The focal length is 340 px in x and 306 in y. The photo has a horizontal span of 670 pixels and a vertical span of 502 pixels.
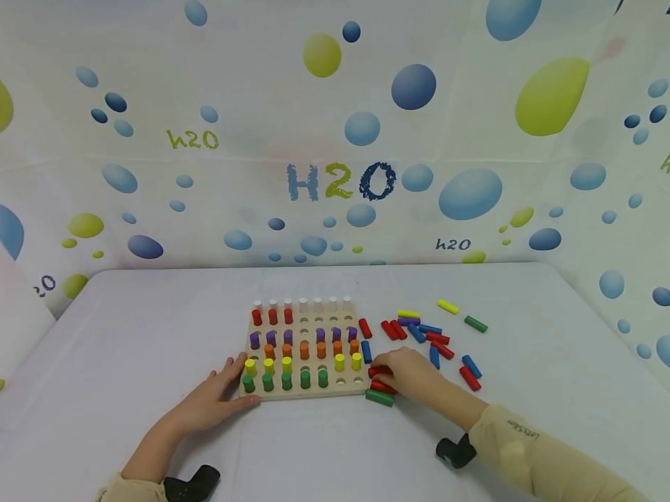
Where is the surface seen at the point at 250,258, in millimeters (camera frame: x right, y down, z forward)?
(-186, 18, 759)

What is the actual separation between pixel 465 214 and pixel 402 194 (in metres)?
0.145

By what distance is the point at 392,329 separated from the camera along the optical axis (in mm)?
608

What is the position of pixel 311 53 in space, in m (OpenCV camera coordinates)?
(-0.032, -0.304, 0.477)

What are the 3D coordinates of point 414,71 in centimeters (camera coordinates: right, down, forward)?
(11.7, -29.3, 50.1)

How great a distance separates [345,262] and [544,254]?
47.3 centimetres

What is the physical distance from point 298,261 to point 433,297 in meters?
0.304

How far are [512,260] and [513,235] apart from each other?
0.290ft

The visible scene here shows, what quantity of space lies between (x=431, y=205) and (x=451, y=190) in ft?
0.164

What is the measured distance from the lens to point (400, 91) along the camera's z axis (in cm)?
52.1

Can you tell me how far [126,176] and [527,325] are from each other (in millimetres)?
779

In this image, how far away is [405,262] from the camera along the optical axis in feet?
2.586

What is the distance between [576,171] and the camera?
65.5cm

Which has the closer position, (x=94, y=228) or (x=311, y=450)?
(x=311, y=450)

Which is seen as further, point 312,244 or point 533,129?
point 312,244

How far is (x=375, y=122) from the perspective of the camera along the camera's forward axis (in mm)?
556

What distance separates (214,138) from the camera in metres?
0.566

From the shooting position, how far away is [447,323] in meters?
0.619

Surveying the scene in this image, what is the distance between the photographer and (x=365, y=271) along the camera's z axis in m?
0.761

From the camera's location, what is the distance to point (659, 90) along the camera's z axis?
529mm

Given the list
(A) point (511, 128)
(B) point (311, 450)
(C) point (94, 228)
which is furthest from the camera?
(C) point (94, 228)

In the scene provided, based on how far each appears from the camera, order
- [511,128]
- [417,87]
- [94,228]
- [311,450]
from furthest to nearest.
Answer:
[94,228] > [511,128] > [417,87] > [311,450]

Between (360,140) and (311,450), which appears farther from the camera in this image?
(360,140)
